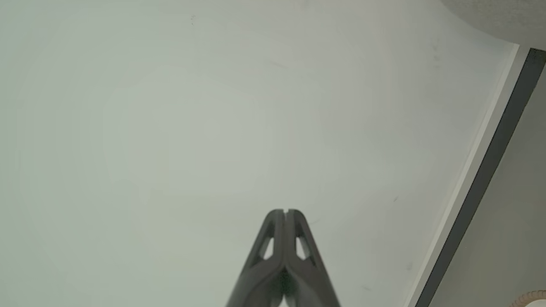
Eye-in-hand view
<question>I'd like the distance from the camera to the surface at 11,273. Answer in cm. Digits only.</question>
<answer>71.8</answer>
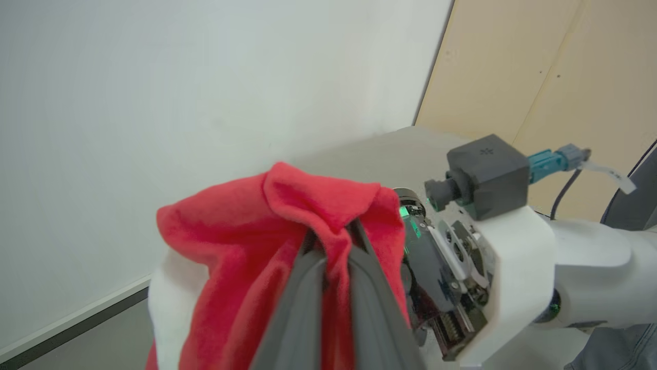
<question>I'd like the distance from the camera to the surface at 172,112. Answer in cm. Digits only.</question>
<answer>52.6</answer>
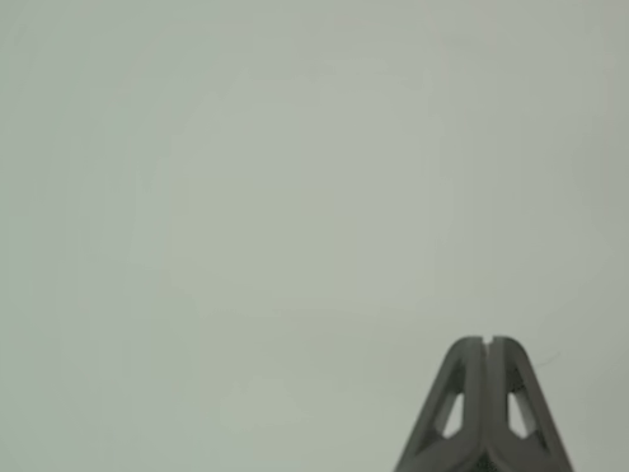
<question>I'd like the distance from the camera to the surface at 399,425. Answer in cm. Digits only.</question>
<answer>69.2</answer>
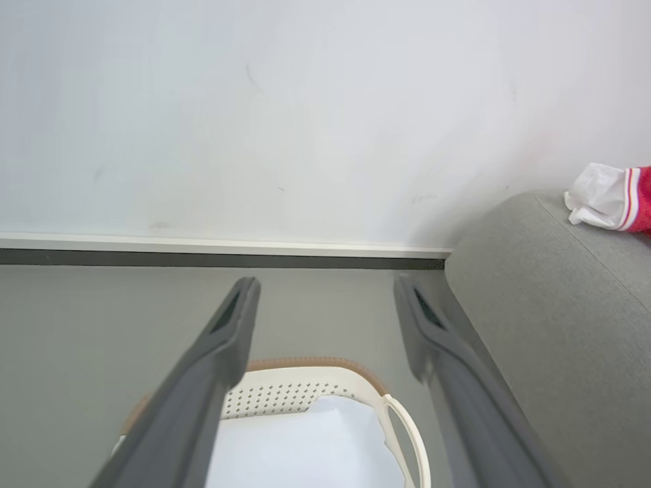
<question>I'd like the distance from the camera to the surface at 480,99. Answer in cm. Digits only.</question>
<answer>56.4</answer>
